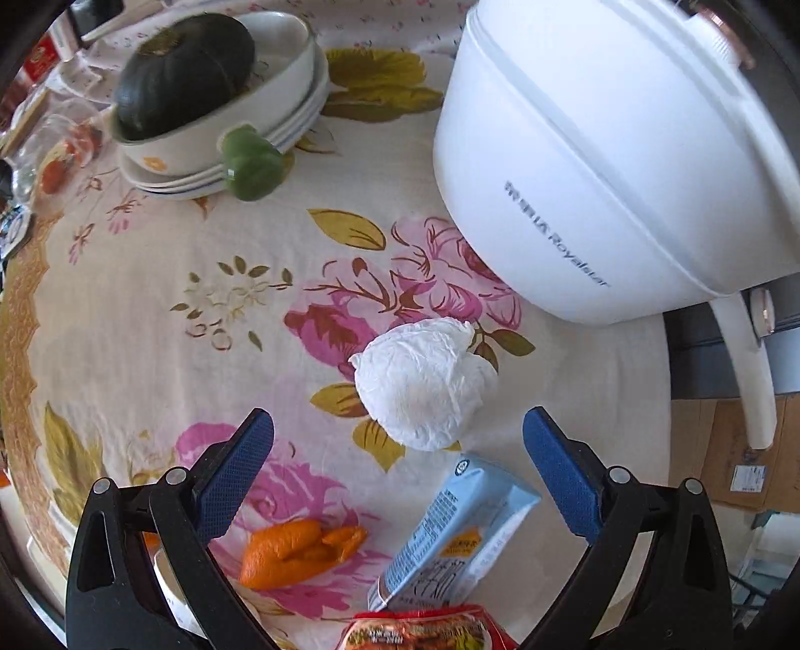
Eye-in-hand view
1. Give the depth of the white electric pot at (x=609, y=163) relative to the camera.
7.1 centimetres
2. Looking at the picture, what's the actual width of the white tissue ball at (x=420, y=384)?
6.2 centimetres
3. What's the camera depth reading for the white tissue ball at (x=420, y=384)?
13.6 centimetres
